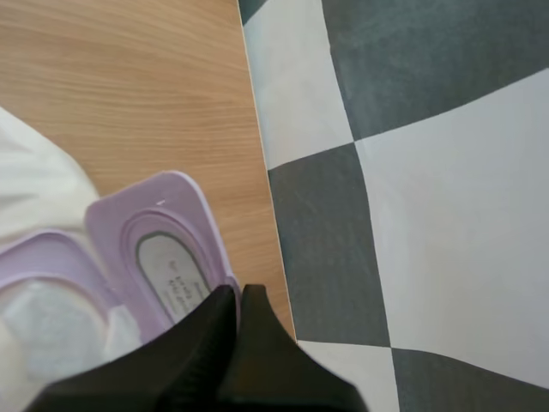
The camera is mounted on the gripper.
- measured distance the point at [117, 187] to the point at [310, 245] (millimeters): 155
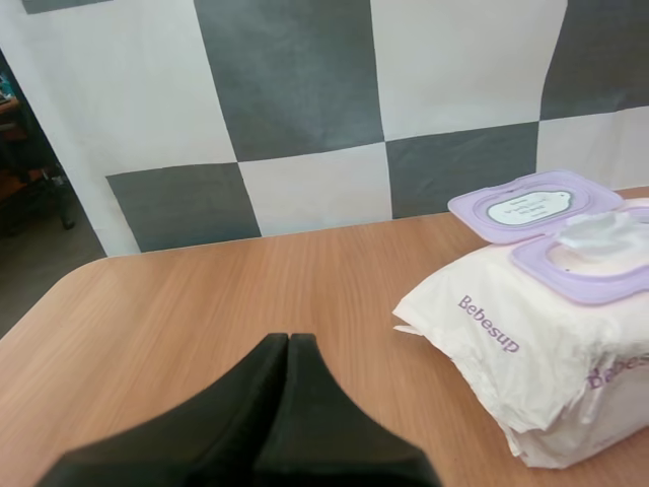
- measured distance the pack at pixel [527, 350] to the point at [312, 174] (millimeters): 278
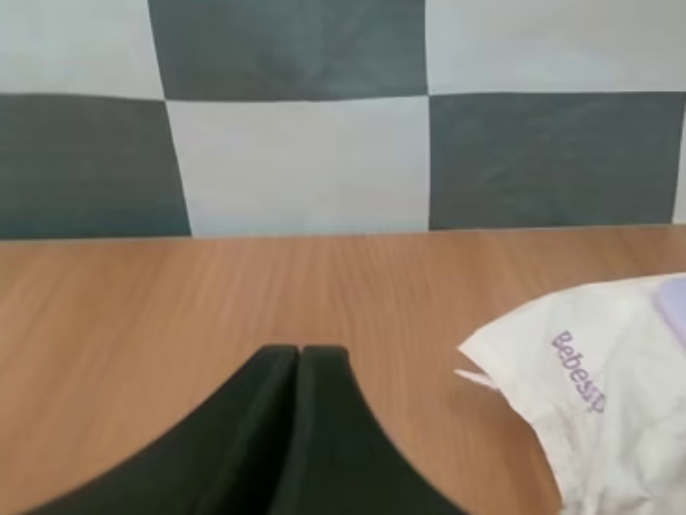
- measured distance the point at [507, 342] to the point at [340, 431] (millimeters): 207
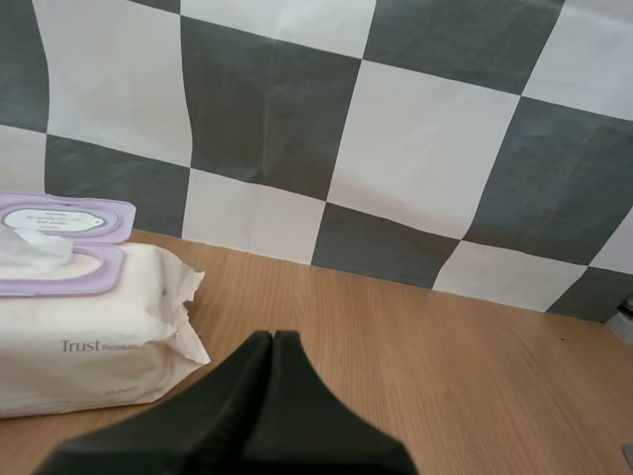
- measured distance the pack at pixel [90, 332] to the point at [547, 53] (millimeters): 411
